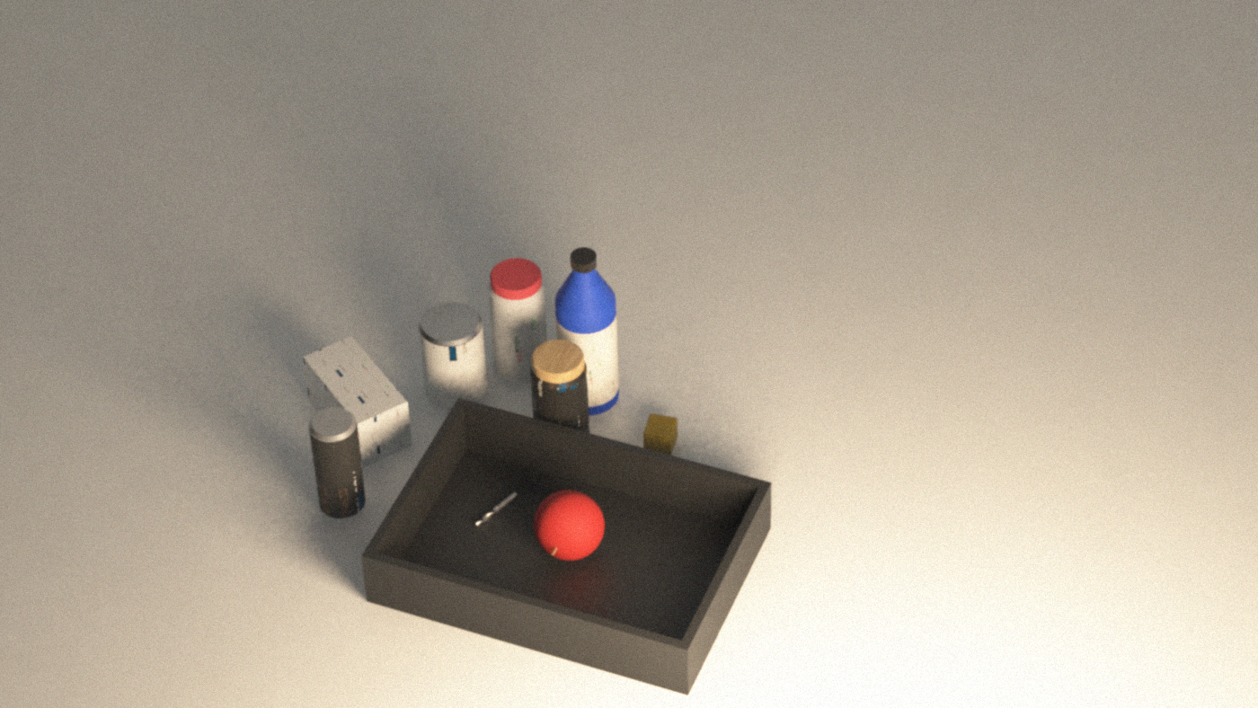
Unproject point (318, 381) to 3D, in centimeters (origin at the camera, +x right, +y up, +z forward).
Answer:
(-35.9, -3.2, 359.1)

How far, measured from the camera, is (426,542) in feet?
11.443

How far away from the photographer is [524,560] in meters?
3.465

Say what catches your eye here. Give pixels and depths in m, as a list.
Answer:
- bottle (590, 326): 3.530 m

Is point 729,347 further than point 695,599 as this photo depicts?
Yes

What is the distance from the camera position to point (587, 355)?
3561mm

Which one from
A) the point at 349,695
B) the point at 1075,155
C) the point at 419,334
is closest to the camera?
the point at 349,695

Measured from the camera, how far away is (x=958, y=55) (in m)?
4.094

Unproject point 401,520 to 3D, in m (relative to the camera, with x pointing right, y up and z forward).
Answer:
(-0.252, -0.184, 3.439)

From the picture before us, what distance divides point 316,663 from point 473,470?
0.325 meters

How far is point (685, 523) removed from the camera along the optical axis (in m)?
3.500

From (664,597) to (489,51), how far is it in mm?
994

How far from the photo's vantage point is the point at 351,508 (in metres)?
3.507

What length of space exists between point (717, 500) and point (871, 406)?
25.7 cm

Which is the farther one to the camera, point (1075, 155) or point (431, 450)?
point (1075, 155)

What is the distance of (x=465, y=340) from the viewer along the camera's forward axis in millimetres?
3569

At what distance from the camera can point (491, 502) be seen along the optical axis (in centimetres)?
352.9

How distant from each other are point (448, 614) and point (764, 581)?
13.82 inches
